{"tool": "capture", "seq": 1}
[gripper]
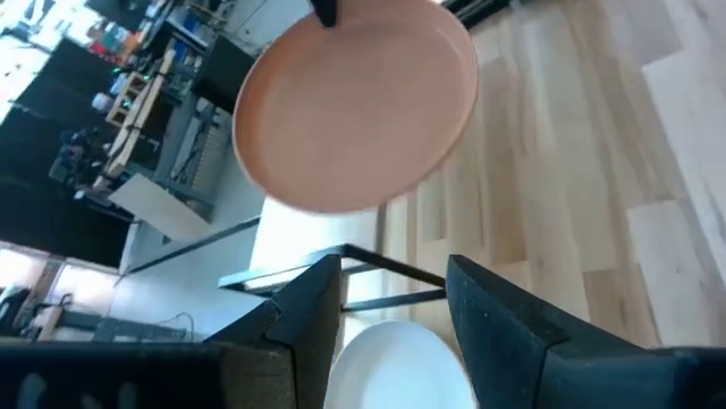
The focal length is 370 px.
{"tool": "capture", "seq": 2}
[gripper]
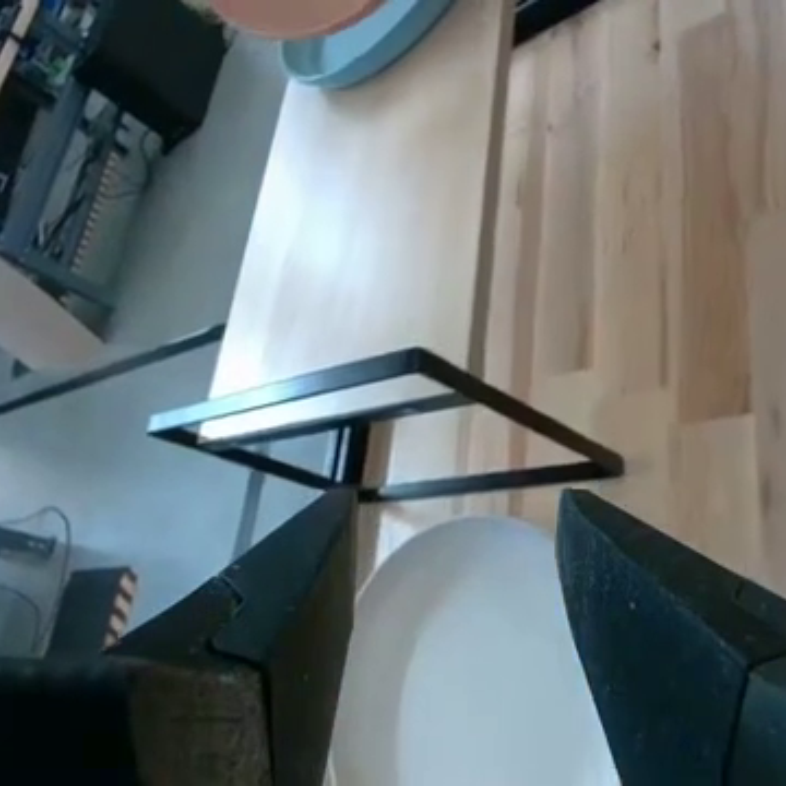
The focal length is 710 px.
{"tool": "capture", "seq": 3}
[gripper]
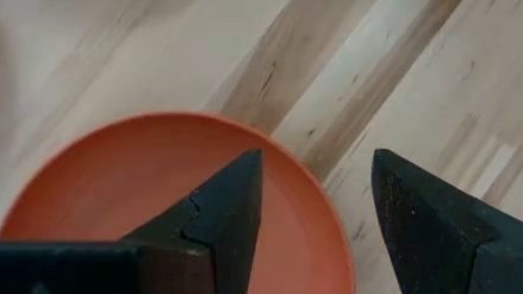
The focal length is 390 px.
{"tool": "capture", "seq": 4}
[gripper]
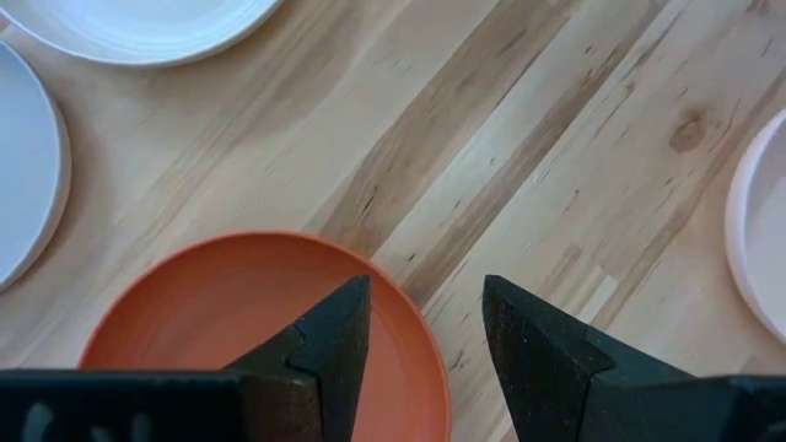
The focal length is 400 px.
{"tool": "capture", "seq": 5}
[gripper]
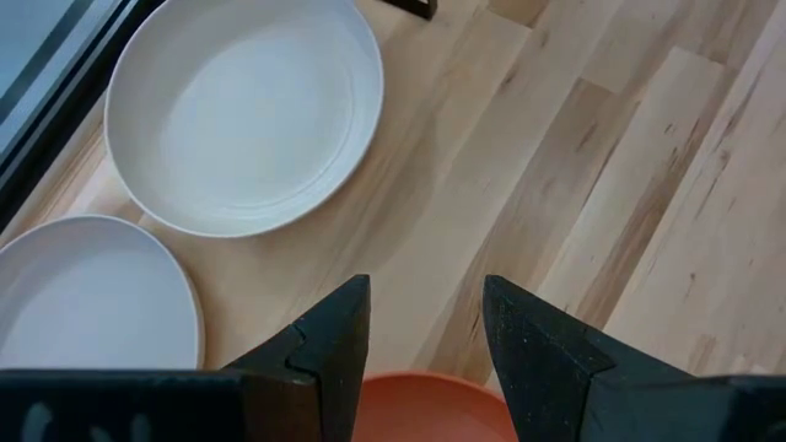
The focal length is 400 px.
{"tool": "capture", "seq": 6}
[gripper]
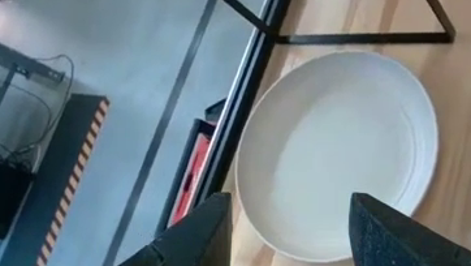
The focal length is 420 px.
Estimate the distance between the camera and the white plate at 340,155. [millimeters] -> 401 mm
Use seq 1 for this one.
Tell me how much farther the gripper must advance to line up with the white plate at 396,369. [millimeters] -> 230 mm
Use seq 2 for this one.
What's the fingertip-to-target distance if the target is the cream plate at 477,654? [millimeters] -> 330 mm
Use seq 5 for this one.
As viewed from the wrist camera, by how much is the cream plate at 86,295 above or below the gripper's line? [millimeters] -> 90 mm down
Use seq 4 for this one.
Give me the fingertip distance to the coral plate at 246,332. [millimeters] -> 167 mm
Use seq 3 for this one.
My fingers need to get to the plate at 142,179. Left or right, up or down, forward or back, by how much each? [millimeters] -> 98 mm to the left, 70 mm down and 106 mm forward
